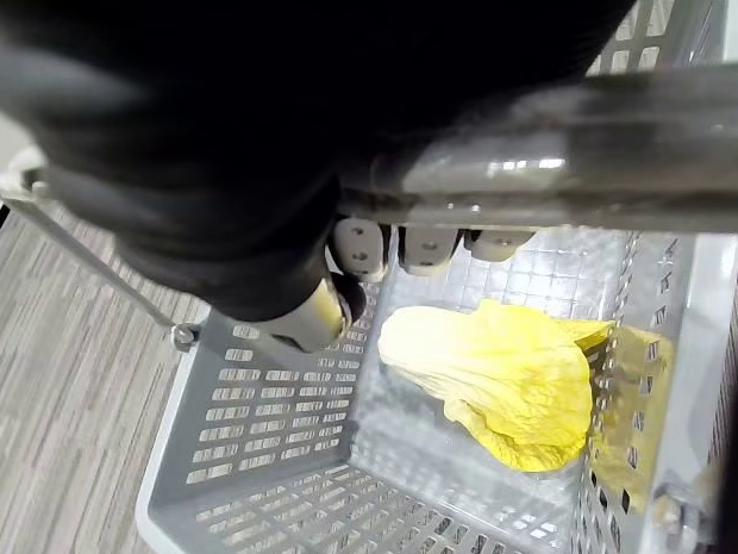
- Estimate the camera's range to the surface at (325, 343).
[A] 11 centimeters
[B] 3 centimeters
[C] 6 centimeters
[D] 19 centimeters
- [A] 11 centimeters
- Depth estimate for the surface at (698, 322), please.
[A] 16 centimeters
[B] 11 centimeters
- [B] 11 centimeters
- Tell me by how much the surface at (542, 266) is farther from the camera than the surface at (216, 293).
[A] 37 centimeters
[B] 25 centimeters
- [B] 25 centimeters
- Find the distance between the surface at (548, 512) and the camera.
[A] 61 centimeters
[B] 29 centimeters
- [B] 29 centimeters
- What is the distance between the surface at (548, 512) and the surface at (542, 266), measured point to point?
[A] 20 centimeters
[B] 33 centimeters
[C] 12 centimeters
[D] 56 centimeters
- [A] 20 centimeters
- How far from the camera would you say the surface at (429, 434) is?
[A] 133 centimeters
[B] 34 centimeters
[C] 67 centimeters
[D] 263 centimeters
- [B] 34 centimeters
